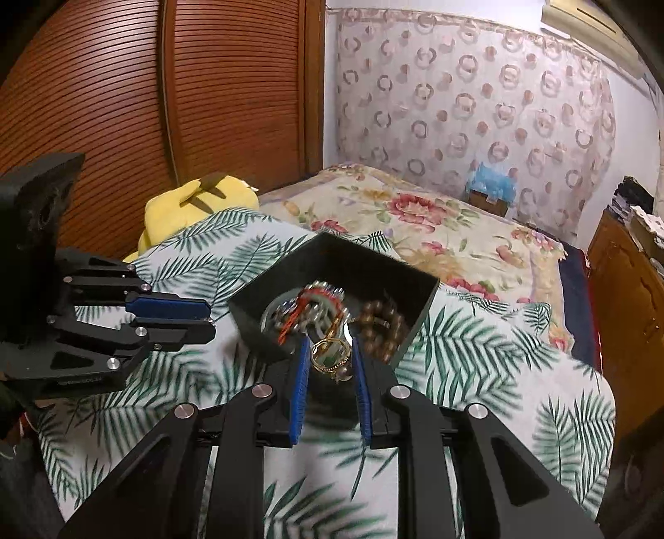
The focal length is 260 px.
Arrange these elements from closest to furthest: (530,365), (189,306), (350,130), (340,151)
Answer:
(189,306)
(530,365)
(350,130)
(340,151)

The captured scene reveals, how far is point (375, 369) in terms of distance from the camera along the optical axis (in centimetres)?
9.5

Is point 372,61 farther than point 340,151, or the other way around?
point 340,151

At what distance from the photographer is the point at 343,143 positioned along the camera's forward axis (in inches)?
81.25

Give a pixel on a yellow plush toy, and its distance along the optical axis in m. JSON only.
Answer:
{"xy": [195, 203], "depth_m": 0.627}

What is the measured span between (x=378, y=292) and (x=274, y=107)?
1126 mm

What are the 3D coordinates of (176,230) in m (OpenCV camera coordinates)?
(-0.382, -0.123, 0.546)

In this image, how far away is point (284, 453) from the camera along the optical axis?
150 mm

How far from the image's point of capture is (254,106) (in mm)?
874

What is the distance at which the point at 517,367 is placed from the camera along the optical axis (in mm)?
190

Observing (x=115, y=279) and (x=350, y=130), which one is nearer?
(x=115, y=279)

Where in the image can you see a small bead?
(343,374)

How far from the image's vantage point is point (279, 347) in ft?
0.519

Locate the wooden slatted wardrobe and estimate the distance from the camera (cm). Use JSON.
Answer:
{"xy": [166, 104], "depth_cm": 56.5}

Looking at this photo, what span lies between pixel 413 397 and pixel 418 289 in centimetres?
15.2

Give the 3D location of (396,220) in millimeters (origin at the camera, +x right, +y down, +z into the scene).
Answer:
(262, -237, 981)

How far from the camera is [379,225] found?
938 mm

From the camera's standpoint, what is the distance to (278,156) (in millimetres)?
1135

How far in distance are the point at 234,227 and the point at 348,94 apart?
2029mm

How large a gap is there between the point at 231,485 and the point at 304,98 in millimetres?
1410
